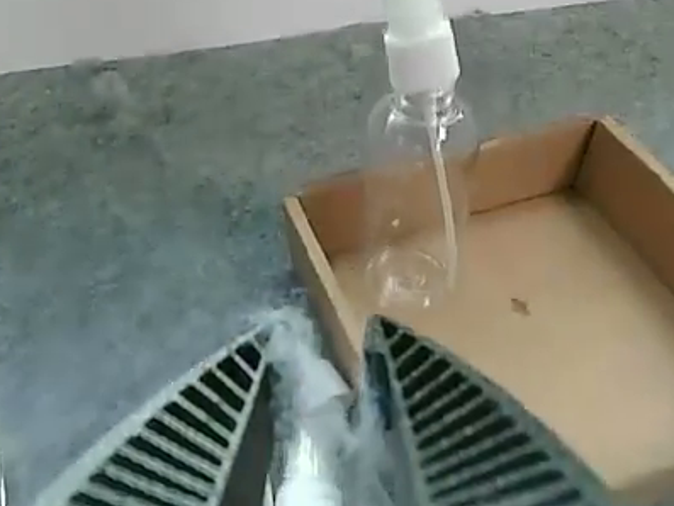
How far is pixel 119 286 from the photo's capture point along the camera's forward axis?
329 mm

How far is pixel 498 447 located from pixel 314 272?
19.7 centimetres

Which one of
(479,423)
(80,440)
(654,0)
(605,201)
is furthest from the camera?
(654,0)

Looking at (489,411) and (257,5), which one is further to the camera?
(257,5)

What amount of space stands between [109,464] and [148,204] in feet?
0.917

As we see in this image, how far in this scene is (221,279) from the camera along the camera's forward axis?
0.331m

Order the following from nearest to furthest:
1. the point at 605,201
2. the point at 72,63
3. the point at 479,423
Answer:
the point at 479,423, the point at 605,201, the point at 72,63

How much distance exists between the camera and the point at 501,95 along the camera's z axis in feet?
1.385

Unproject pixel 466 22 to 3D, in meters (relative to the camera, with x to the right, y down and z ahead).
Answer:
(0.081, -0.144, 0.477)

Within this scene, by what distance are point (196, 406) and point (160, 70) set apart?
14.19 inches

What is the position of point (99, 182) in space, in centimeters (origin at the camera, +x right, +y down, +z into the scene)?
(-11.6, -3.4, 37.3)

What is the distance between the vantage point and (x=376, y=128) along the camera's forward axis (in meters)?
0.272

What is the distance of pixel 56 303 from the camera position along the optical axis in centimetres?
32.3

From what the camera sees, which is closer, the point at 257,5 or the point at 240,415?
the point at 240,415

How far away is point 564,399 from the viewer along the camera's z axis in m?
0.290

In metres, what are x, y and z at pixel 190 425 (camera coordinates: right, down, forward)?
(-0.020, 0.024, 0.107)

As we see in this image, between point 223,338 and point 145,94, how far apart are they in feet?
0.582

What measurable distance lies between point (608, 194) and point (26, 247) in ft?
0.864

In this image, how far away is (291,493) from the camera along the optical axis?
0.252 meters

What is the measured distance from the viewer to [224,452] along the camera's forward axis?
0.328 feet

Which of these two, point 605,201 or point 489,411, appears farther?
point 605,201

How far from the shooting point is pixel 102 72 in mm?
437

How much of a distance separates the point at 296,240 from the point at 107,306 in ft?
0.279
